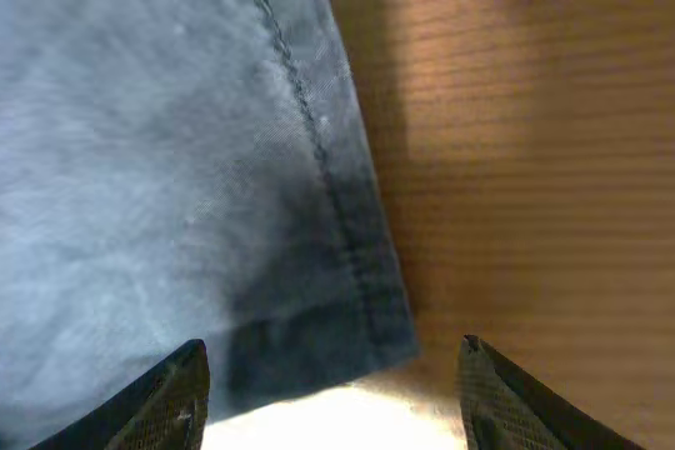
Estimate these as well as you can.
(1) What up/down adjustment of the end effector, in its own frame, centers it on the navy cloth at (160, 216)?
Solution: The TCP, moving up or down in the end effector's frame to center on the navy cloth at (160, 216), needs to go 2.3 centimetres up.
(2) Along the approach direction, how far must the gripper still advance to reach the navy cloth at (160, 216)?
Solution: Measured along the approach axis, the fingertips are short of the navy cloth at (160, 216) by 3.7 centimetres.
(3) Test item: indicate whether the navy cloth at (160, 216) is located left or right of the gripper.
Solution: The lateral correction needed for the navy cloth at (160, 216) is to the left.
